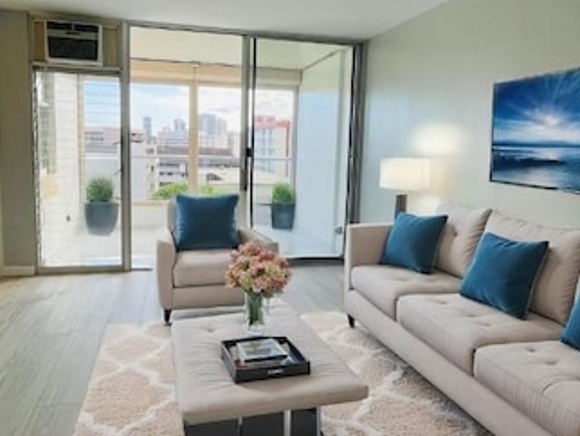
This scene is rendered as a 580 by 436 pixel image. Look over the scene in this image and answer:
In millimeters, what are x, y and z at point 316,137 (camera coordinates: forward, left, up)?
(6037, -297, 945)

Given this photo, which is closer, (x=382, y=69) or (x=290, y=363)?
(x=290, y=363)

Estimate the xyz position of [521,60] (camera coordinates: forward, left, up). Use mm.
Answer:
(3451, -1532, 1051)

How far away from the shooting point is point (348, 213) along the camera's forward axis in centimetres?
611

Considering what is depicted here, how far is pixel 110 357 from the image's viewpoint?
3206 millimetres

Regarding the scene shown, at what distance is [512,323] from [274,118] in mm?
3820

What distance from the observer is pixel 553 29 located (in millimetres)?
3190

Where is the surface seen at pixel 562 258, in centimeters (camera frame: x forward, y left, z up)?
(274, -142, -21)

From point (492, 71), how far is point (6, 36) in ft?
14.4

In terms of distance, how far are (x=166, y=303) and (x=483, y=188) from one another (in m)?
2.50

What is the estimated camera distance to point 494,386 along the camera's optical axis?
219 cm

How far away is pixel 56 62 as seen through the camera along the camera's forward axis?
4959 millimetres

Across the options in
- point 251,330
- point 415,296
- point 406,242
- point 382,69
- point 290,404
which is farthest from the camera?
point 382,69

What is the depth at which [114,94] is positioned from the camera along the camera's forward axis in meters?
5.19

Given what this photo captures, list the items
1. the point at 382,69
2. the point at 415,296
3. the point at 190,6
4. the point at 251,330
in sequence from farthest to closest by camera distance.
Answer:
the point at 382,69 > the point at 190,6 > the point at 415,296 > the point at 251,330

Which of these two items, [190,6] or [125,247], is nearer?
[190,6]

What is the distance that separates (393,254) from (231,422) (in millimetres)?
1800

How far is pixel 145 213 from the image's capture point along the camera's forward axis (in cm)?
579

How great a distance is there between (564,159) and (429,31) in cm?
195

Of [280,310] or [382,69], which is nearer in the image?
[280,310]

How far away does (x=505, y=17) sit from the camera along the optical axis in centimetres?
359

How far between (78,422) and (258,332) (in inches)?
37.7

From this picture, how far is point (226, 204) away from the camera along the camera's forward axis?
14.2 feet
